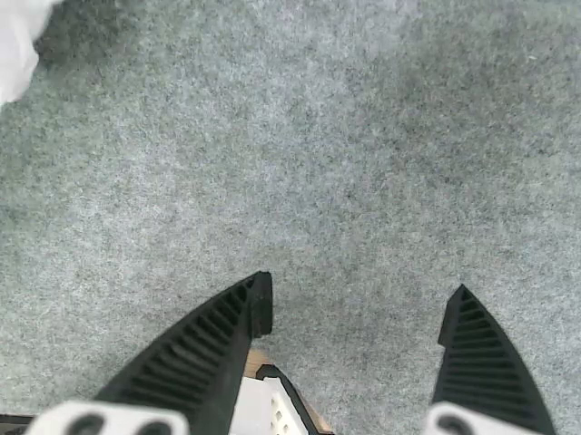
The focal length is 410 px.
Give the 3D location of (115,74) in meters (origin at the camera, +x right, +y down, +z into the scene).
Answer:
(-0.096, -0.075, 0.215)

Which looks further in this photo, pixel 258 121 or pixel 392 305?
pixel 392 305

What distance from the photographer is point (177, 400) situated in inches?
3.23

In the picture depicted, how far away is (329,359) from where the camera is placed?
26.2 centimetres

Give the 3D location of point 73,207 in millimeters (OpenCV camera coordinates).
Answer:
(-127, -6, 232)

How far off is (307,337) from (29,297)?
0.169 meters

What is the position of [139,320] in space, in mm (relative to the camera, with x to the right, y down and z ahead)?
(-98, 63, 252)

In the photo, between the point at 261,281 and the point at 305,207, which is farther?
the point at 305,207

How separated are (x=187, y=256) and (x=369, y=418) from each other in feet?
0.527

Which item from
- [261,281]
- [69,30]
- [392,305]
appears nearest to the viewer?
[261,281]

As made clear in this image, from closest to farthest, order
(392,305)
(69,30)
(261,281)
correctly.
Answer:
(261,281) < (69,30) < (392,305)

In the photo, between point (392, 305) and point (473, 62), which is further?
point (392, 305)

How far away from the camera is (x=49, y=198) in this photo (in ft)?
0.756

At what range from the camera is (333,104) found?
0.222 metres

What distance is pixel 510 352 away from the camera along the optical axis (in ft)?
0.302

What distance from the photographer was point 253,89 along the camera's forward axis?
8.61 inches

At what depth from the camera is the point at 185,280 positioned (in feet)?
0.807

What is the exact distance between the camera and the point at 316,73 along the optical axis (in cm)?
21.7

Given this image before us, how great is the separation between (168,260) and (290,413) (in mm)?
123

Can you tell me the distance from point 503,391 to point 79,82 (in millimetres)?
231

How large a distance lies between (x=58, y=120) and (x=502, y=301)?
27.8cm

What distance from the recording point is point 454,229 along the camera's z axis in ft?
0.794

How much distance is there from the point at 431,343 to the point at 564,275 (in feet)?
0.298
